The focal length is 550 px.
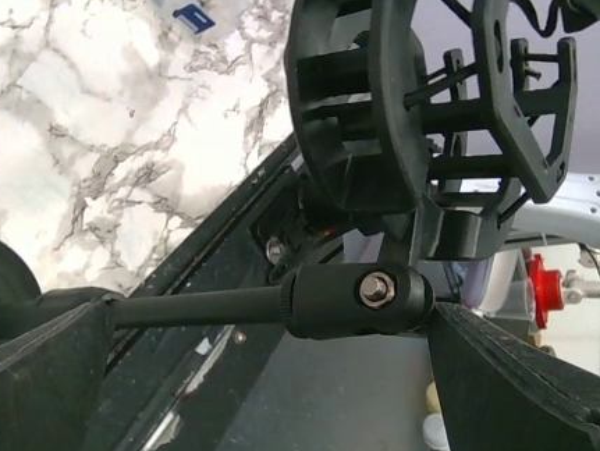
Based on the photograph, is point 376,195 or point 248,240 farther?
point 248,240

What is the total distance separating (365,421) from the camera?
0.667 meters

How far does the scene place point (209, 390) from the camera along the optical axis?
45.3cm

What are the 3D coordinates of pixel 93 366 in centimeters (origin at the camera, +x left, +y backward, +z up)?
(5.1, -13.3, -3.5)

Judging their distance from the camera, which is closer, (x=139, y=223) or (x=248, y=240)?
(x=139, y=223)

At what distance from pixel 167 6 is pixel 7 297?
0.282m

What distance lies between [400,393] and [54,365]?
70.9 centimetres

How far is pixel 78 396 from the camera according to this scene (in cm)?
12.3

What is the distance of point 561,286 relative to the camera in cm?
145.1

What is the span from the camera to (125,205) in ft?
1.335

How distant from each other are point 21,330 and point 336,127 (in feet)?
0.588

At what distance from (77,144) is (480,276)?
692mm

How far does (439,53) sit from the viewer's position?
2.519 feet

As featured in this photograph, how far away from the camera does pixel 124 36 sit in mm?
426

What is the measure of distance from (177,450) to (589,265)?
133.1 cm

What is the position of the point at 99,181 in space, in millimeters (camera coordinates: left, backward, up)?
(144, -390, 31)

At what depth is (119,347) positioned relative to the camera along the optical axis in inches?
15.32

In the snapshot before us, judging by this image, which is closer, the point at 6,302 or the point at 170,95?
the point at 6,302

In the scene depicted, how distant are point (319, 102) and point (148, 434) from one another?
1.114 ft

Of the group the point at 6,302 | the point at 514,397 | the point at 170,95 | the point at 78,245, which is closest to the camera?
the point at 514,397

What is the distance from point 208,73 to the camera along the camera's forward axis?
505 mm

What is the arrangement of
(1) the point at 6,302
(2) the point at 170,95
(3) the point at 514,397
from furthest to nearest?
(2) the point at 170,95
(1) the point at 6,302
(3) the point at 514,397

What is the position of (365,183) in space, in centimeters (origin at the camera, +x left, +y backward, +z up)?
(-1.7, -14.6, 1.1)
